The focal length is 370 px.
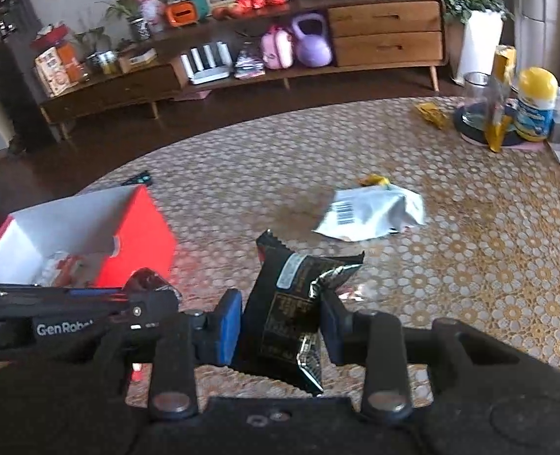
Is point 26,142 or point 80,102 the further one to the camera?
point 26,142

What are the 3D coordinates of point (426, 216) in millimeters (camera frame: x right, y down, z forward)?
(178, -12, 422)

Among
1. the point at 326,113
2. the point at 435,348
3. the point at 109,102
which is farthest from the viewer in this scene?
the point at 109,102

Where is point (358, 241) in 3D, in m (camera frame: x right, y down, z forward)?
(0.092, 0.017, 0.421)

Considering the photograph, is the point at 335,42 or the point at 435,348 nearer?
the point at 435,348

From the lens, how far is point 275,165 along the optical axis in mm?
567

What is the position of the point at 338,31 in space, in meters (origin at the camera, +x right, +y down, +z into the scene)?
(0.260, -0.871, 1.450)

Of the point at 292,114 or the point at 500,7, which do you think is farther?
the point at 500,7

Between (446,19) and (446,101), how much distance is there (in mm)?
1050

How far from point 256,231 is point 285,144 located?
19.9 centimetres

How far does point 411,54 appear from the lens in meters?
1.454

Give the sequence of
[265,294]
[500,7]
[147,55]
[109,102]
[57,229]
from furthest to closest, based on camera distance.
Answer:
1. [109,102]
2. [147,55]
3. [500,7]
4. [57,229]
5. [265,294]

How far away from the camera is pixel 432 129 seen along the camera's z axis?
54.3cm

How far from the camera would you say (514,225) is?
375 millimetres

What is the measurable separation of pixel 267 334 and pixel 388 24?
1.619 metres

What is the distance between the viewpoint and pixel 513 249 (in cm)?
35.4

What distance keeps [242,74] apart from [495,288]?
1669mm

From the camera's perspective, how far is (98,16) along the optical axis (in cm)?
187.7

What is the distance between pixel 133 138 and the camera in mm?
1938

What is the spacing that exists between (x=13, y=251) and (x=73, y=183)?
1.525m

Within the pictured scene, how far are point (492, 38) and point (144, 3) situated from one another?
6.018 feet

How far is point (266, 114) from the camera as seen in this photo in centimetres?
174.1

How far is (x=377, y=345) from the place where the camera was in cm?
7.9
